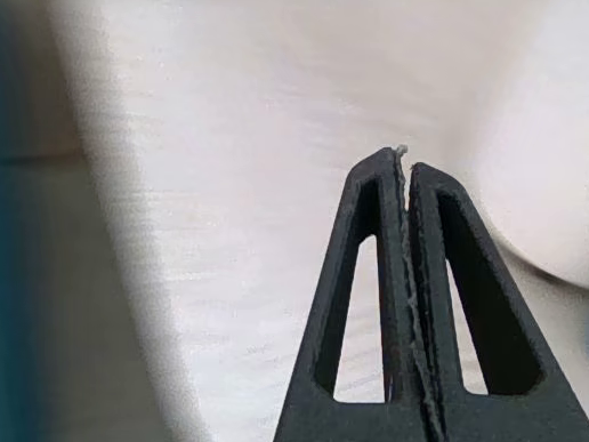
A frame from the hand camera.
What's the z-distance of the spot at (10, 377) from the camera? In cm, please. No need to be exact.

80cm

Which object lies further away from the lens, the spot at (578, 152) or the spot at (510, 1)?

the spot at (510, 1)

Is the spot at (158, 118) located more distant from the camera compared to the spot at (240, 406)? (yes/no)

yes

Depth check: is the spot at (471, 86) in front of the spot at (202, 273) from the camera's point of view? (yes/no)

no

